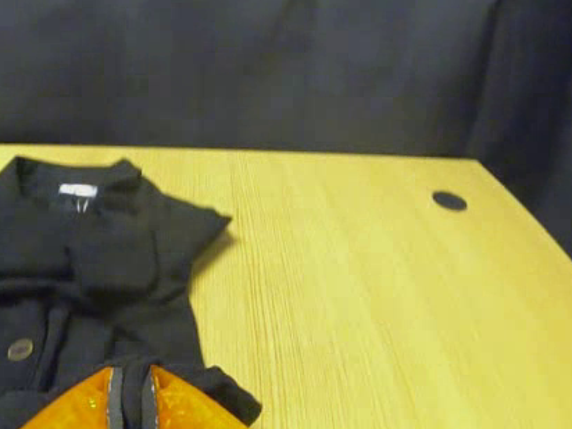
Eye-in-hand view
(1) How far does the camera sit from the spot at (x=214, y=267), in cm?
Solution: The depth of the spot at (x=214, y=267) is 42.5 cm.
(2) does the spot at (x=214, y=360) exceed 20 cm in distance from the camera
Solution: Yes.
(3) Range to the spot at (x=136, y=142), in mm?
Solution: The camera sees the spot at (x=136, y=142) at a depth of 697 mm.
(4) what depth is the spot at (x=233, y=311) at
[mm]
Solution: The estimated depth of the spot at (x=233, y=311) from the camera is 374 mm.
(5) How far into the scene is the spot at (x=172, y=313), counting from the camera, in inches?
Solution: The z-distance from the camera to the spot at (x=172, y=313) is 13.4 in.
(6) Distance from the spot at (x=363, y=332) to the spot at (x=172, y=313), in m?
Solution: Going straight from the spot at (x=172, y=313) to the spot at (x=363, y=332) covers 0.160 m.
